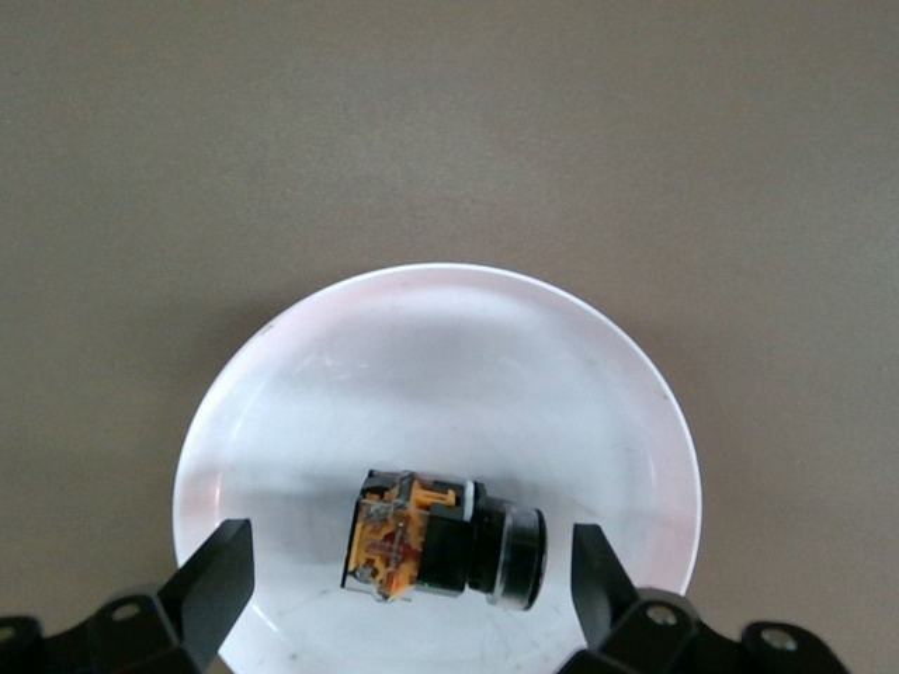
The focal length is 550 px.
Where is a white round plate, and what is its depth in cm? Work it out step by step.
Location: (479, 372)
Edges: (179, 468), (697, 468)
Size in pixels = 697 - 179 = 518 px
Actual size: about 17.7 cm
Distance from the camera = focal length * actual size / size in pixels = 550 * 17.7 / 518 = 18.8 cm
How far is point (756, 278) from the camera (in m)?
0.20
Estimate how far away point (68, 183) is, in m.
0.19
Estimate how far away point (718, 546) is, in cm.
21.7
